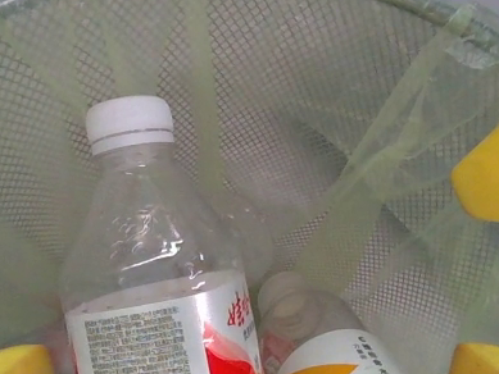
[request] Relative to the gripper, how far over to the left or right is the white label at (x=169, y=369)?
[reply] 2.4 cm left
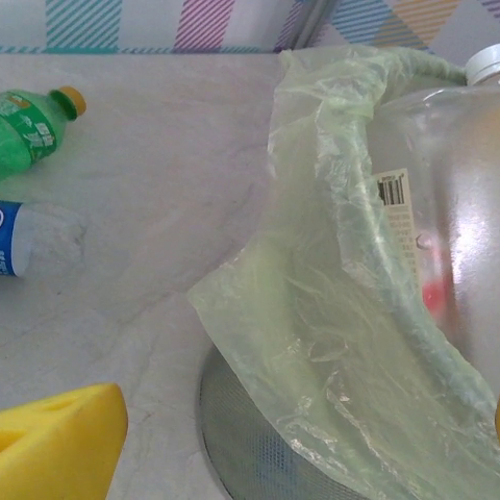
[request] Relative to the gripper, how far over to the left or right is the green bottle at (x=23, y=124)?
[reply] 24.3 cm left
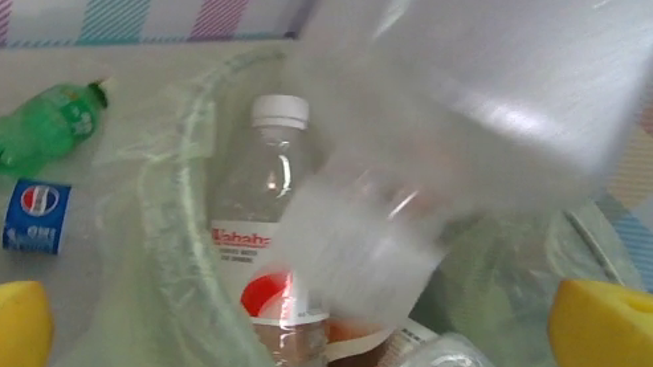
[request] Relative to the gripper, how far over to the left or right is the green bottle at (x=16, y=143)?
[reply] 24.1 cm left
